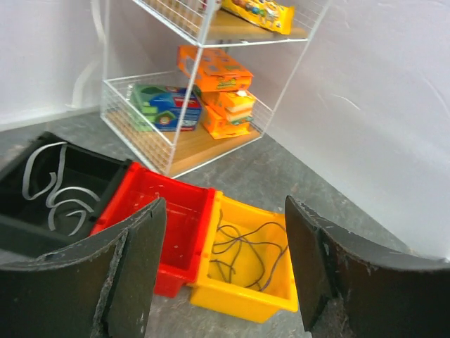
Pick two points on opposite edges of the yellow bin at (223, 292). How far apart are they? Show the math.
Actual span ≈ 16.1 cm
Opposite edges: (239, 317), (267, 211)
Span in the image = √((267 - 239)² + (317 - 211)²) = 110 px
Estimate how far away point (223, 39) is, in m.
0.36
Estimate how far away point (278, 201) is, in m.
0.54
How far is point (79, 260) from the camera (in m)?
0.07
